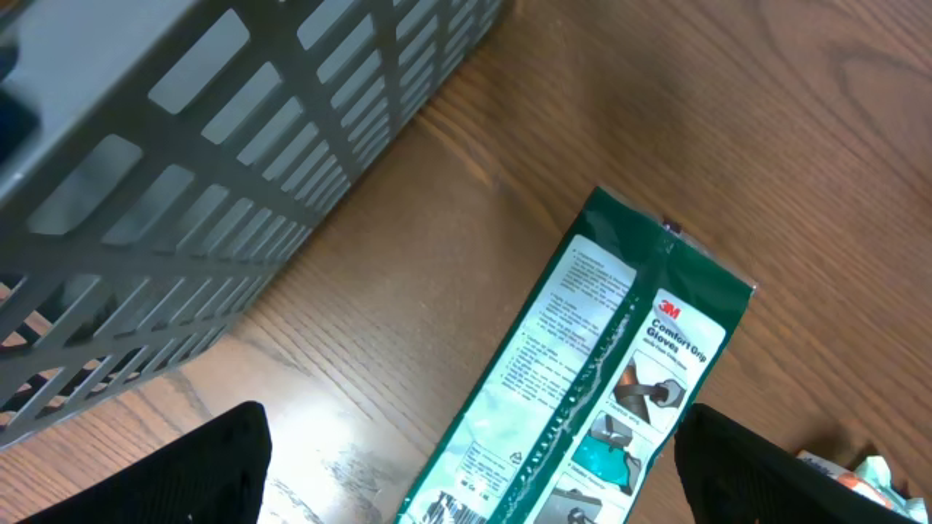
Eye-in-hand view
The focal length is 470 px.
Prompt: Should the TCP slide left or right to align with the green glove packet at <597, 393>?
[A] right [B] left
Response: A

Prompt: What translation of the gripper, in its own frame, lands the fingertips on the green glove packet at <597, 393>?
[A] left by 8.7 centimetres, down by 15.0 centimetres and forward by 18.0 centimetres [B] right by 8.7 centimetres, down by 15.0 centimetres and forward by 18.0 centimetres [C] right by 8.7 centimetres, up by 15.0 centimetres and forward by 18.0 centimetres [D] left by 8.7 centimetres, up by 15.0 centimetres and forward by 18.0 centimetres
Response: B

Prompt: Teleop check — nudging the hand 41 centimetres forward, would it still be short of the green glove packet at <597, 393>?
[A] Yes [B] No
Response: B

